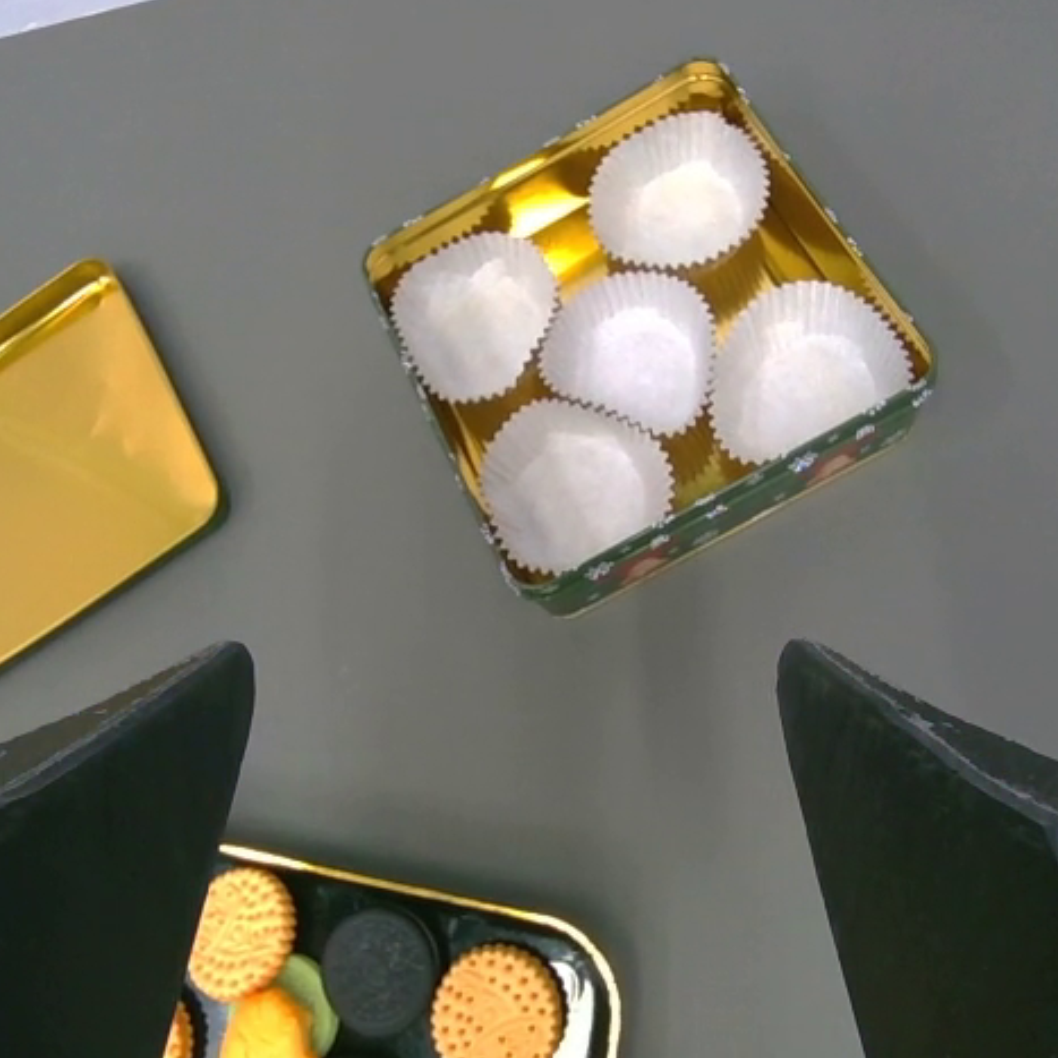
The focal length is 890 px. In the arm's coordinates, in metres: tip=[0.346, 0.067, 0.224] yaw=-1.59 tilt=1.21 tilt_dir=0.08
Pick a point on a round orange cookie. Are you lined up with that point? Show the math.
Round orange cookie: pixel (497, 1004)
Where the gripper would land if lowered vertically: (648, 763)
Error right in the image ~ -0.055 m
Error up in the image ~ -0.083 m
Image right, in the arm's axes = (cos(yaw), sin(yaw)) = (cos(-1.59), sin(-1.59)) = (-0.019, -1.000)
Image up, in the arm's axes = (-sin(yaw), cos(yaw)) = (1.000, -0.019)
Move = error right * image right + error up * image up = -0.055 * (-0.019, -1.000) + (-0.083) * (1.000, -0.019) = (-0.082, 0.057) m
Target = tip + move = (0.346, 0.067) + (-0.082, 0.057) = (0.264, 0.124) m
Distance to move = sqrt((-0.082)**2 + 0.057**2) = 0.100 m
Lined up (within 0.02 m)? 0.100 >= 0.02, so no
